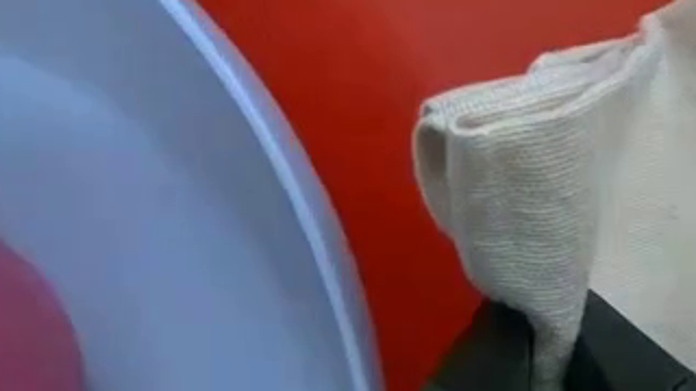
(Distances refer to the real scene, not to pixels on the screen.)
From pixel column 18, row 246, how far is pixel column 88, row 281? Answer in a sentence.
The estimated distance from pixel column 88, row 281 to pixel column 18, row 246 is 28 millimetres.

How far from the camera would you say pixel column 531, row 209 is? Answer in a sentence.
Seen from the camera, pixel column 531, row 209 lies at a depth of 90 millimetres.

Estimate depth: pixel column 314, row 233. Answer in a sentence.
Looking through the camera, pixel column 314, row 233 is about 125 millimetres away.

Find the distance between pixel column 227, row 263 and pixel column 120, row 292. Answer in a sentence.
The actual distance between pixel column 227, row 263 and pixel column 120, row 292 is close to 40 millimetres.

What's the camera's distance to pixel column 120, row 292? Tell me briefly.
The depth of pixel column 120, row 292 is 204 millimetres.

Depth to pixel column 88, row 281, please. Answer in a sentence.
The camera is separated from pixel column 88, row 281 by 210 millimetres.

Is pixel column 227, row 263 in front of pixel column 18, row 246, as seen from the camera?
Yep

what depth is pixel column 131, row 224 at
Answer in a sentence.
The z-distance from the camera to pixel column 131, row 224 is 196 millimetres.

